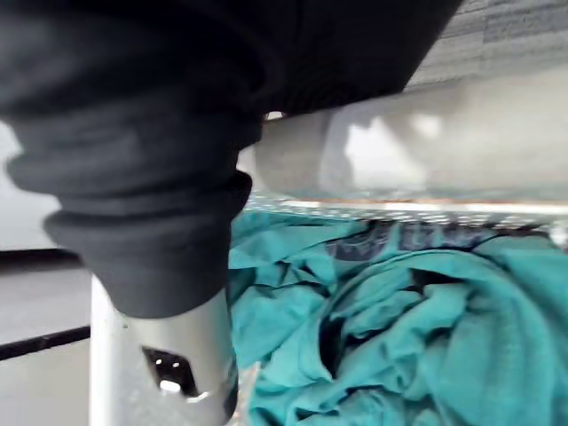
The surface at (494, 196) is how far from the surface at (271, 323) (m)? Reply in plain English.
The vector from the surface at (271, 323) to the surface at (494, 196) has a length of 0.142 m.

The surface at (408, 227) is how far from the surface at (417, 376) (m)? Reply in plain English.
The vector from the surface at (417, 376) to the surface at (408, 227) has a length of 0.077 m.

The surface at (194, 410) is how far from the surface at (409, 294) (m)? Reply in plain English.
The vector from the surface at (409, 294) to the surface at (194, 410) has a length of 0.122 m.

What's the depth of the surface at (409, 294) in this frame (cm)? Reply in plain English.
In this image, the depth of the surface at (409, 294) is roughly 14.8 cm.

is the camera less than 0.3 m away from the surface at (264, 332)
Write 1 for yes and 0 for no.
1

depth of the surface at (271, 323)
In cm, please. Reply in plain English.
The surface at (271, 323) has a depth from the camera of 17.4 cm.

